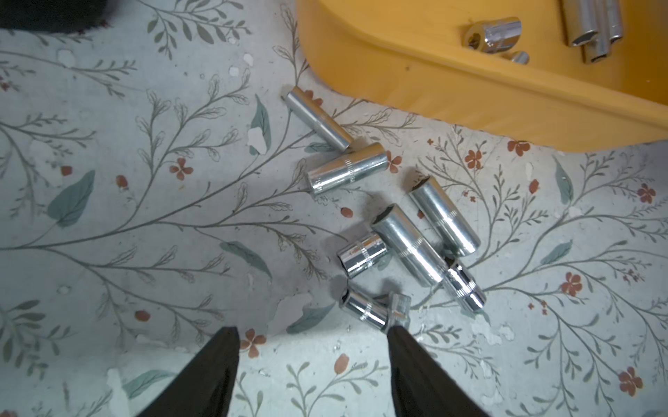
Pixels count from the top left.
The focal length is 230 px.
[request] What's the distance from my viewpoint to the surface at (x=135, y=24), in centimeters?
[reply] The depth is 14.0 centimeters.
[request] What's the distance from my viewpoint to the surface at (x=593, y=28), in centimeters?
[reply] The depth is 15.3 centimeters.
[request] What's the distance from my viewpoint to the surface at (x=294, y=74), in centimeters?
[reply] The depth is 14.8 centimeters.
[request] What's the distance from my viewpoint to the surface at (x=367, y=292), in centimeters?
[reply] The depth is 14.3 centimeters.
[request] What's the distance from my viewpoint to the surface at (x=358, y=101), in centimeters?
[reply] The depth is 15.1 centimeters.
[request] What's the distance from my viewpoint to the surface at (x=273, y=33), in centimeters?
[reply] The depth is 14.9 centimeters.
